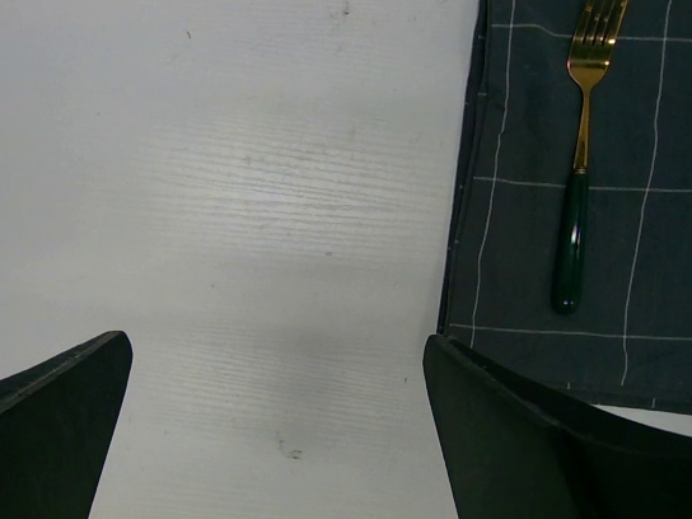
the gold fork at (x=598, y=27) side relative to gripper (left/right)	right
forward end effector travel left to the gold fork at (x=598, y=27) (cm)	21
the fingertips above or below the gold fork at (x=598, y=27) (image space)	below
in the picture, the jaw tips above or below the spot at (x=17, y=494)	above
